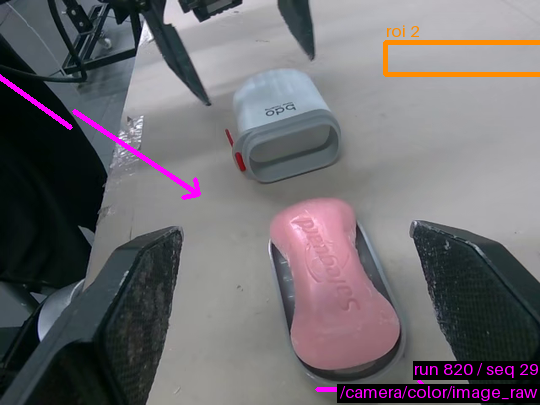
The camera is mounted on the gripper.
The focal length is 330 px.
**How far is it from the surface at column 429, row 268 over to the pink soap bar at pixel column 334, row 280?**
2.4 inches

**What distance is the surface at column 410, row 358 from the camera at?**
6.0 inches

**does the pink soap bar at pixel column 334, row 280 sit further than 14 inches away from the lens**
no

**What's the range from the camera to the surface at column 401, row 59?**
11.7 inches

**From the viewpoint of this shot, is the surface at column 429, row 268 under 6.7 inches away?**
yes

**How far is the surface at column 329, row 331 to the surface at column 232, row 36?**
14.0 inches

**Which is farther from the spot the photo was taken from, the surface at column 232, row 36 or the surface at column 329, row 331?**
the surface at column 232, row 36

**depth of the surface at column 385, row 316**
5.5 inches

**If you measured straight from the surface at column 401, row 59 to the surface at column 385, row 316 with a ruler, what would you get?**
9.7 inches

